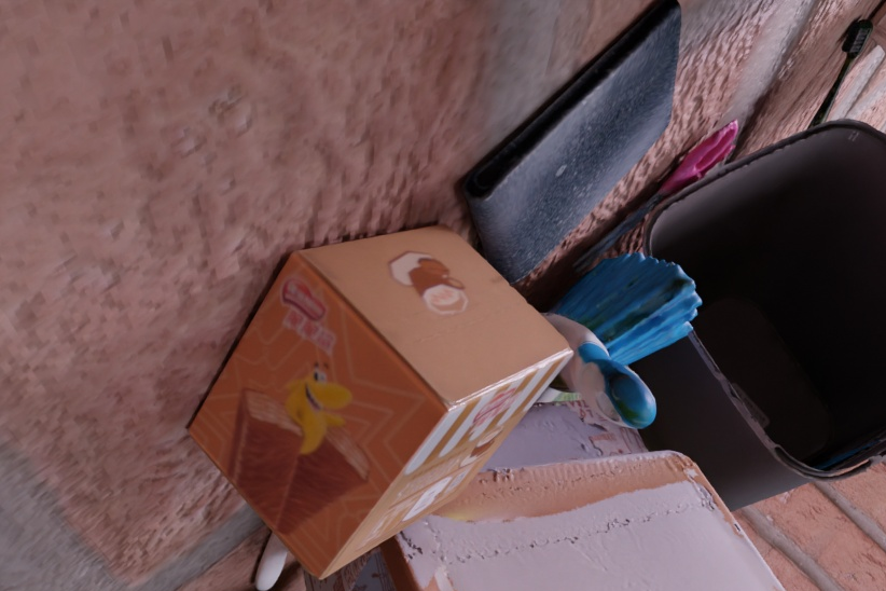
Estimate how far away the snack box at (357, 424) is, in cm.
37.5
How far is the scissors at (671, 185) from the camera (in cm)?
59.0
